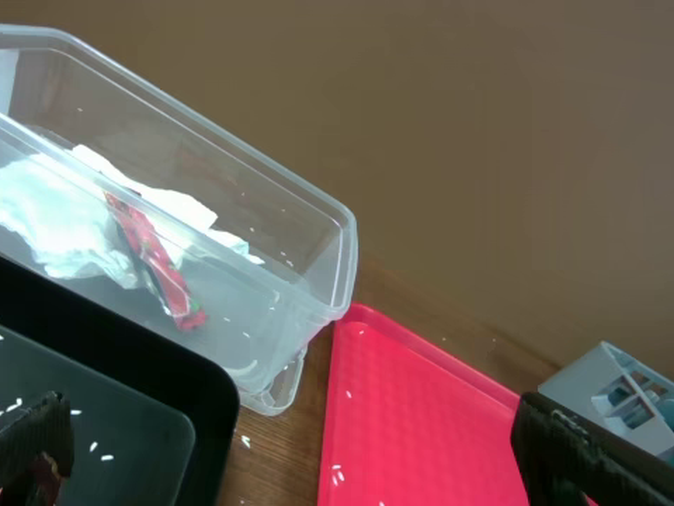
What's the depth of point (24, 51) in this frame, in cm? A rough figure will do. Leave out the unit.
35

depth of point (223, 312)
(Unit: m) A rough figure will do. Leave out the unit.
0.29

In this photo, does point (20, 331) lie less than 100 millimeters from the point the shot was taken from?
No

